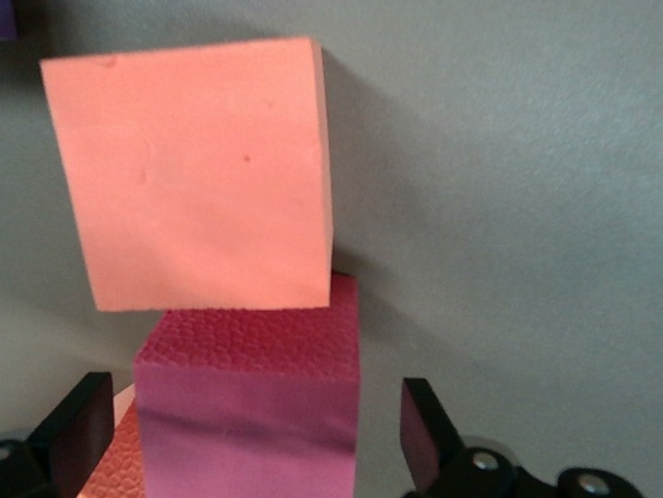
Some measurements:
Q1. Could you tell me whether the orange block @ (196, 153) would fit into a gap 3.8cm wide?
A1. no

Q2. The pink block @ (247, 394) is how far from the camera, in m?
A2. Approximately 0.116m.

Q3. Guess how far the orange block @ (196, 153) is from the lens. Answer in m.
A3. 0.109m, roughly.

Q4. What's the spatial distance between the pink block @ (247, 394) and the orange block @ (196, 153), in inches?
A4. Roughly 2.3in.

